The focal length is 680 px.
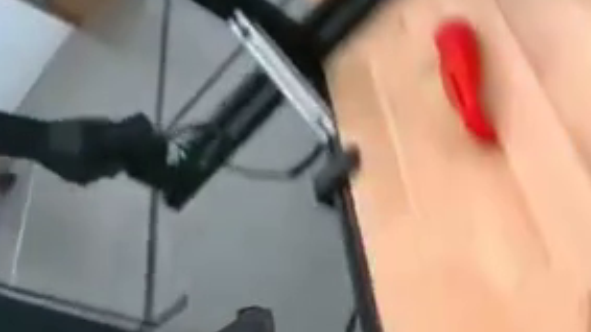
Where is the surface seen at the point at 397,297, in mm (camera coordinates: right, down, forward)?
(79, 100, 507)

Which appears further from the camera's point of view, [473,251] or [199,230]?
[199,230]

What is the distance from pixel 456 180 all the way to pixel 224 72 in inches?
106.07

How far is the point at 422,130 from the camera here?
1.864 feet

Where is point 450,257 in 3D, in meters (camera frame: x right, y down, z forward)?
(0.113, 0.067, 0.482)

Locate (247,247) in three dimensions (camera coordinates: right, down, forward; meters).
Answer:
(-0.149, 0.274, 2.297)

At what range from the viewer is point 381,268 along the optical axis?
1.761 ft

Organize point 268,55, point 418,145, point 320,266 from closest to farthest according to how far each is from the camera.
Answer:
point 418,145
point 268,55
point 320,266

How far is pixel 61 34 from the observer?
550.9 cm

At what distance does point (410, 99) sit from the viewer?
1.976 feet

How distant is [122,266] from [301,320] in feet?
4.53

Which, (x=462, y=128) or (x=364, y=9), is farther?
(x=364, y=9)

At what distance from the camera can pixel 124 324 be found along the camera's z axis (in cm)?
253.5

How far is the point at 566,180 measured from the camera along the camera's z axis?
0.43 meters

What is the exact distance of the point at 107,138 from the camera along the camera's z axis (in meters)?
0.83

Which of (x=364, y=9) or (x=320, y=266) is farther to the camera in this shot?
(x=320, y=266)

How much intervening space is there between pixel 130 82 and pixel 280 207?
2128 mm

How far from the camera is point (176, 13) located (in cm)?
402.5

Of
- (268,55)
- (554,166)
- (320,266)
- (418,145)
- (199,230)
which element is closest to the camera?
(554,166)

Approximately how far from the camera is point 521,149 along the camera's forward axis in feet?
1.55

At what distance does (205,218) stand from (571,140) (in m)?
2.26

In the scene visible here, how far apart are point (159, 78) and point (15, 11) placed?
1996 mm

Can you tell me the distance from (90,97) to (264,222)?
102.65 inches
